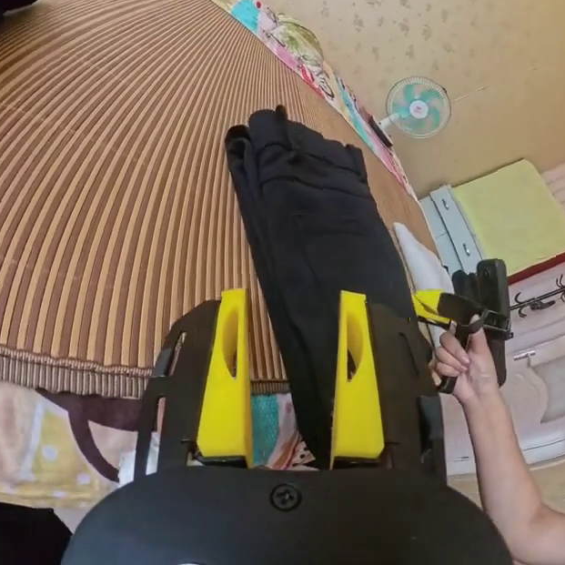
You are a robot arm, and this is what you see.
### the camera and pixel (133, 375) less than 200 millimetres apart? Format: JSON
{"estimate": true}

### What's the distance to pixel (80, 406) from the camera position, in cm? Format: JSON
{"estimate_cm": 9.1}

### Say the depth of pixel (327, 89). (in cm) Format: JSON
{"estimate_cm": 84.8}

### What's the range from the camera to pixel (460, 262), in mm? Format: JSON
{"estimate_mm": 1708}

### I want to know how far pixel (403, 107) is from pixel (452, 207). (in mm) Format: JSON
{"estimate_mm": 1092}

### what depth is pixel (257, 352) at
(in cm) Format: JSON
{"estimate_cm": 18.2}

